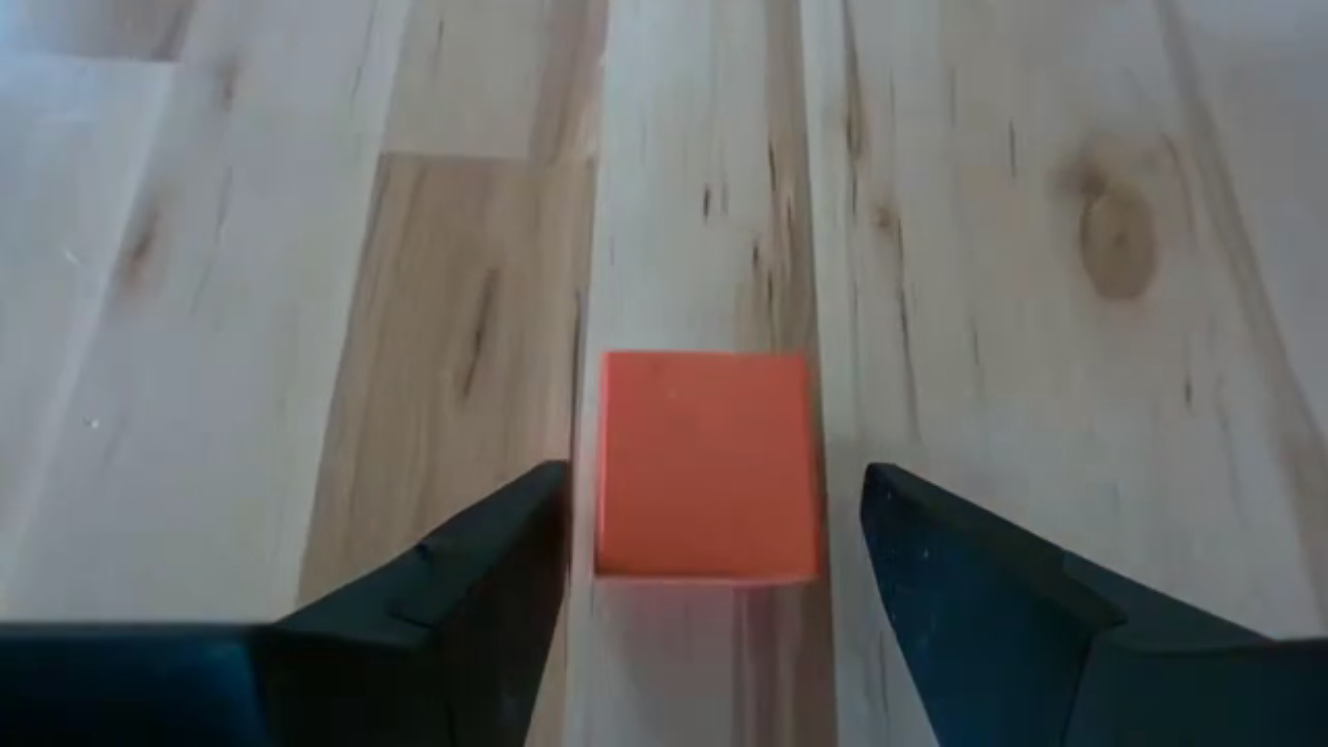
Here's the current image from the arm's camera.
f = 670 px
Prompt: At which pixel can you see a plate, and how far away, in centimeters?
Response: This image doesn't seem to have a plate in it.

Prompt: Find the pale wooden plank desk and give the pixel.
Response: 997,250

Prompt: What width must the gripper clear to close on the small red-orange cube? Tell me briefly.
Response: Just about 3.0 centimeters.

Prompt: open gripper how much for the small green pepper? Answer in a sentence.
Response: I can't see the small green pepper here.

